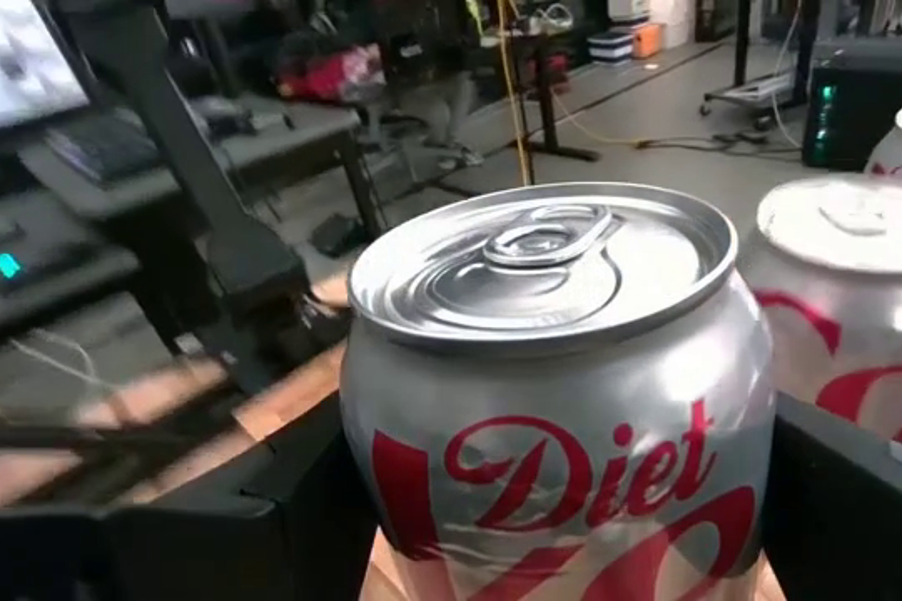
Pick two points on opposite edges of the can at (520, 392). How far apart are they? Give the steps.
Real span ≈ 6.1 cm
Edge pixels: (341, 392), (772, 392)
Span in pixels = 772 − 341 = 431 px
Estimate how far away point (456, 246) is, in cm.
8.9
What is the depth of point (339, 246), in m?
2.766
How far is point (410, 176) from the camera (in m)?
3.423
